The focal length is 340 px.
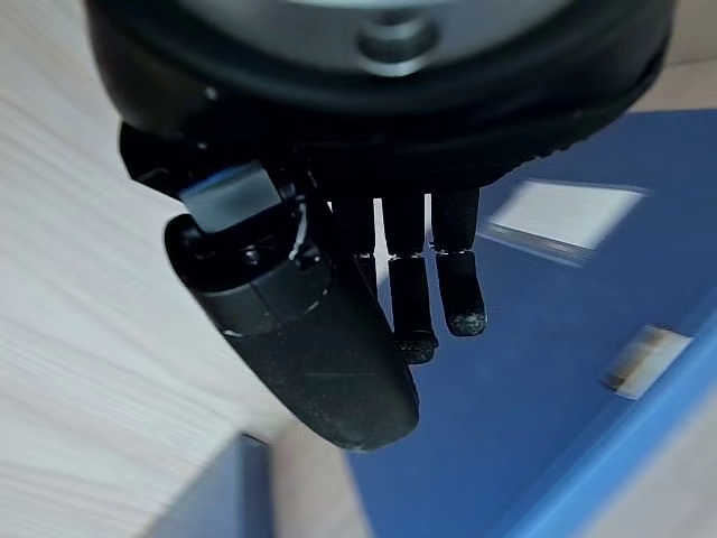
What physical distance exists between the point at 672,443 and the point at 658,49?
0.182 m

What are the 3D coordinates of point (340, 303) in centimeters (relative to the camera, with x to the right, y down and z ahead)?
(-0.3, 0.4, 6.3)

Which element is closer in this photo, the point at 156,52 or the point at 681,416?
the point at 156,52

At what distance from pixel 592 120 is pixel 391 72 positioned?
3.4 cm

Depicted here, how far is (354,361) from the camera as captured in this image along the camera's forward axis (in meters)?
0.069

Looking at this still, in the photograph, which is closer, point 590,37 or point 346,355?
point 590,37

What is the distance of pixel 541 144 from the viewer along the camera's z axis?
0.058 m

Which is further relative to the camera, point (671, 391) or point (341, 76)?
point (671, 391)

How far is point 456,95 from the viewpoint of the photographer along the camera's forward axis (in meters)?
0.048

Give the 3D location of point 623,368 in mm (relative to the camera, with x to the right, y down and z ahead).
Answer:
(114, 37, 146)

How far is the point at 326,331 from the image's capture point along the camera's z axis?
64mm

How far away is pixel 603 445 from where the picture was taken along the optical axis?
137 millimetres

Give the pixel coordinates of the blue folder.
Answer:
(560,371)

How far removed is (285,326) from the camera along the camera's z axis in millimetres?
61

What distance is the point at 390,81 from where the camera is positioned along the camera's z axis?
0.047 metres

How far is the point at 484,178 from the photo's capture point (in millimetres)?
76

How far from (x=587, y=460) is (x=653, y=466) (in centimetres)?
5.0

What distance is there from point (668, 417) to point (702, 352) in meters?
0.032
